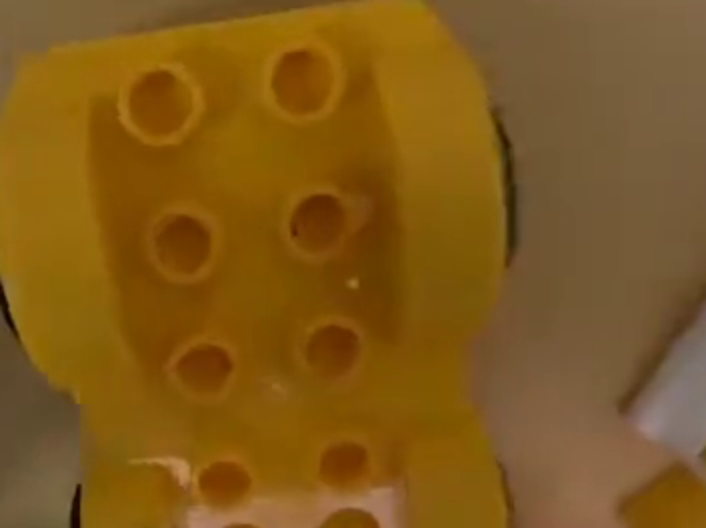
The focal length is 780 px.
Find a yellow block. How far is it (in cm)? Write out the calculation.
Position in the image: (251, 211)
Edges: (62, 388), (481, 323)
Span in the image = sqrt((481 - 62)**2 + (388 - 323)**2) = 424 px
Actual span ~ 5.1 cm
Distance = focal length * actual span / span in the image = 780 * 5.1 / 424 = 9.4 cm
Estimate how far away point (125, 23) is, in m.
0.104
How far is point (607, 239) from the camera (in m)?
0.117
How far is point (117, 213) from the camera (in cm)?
8.8
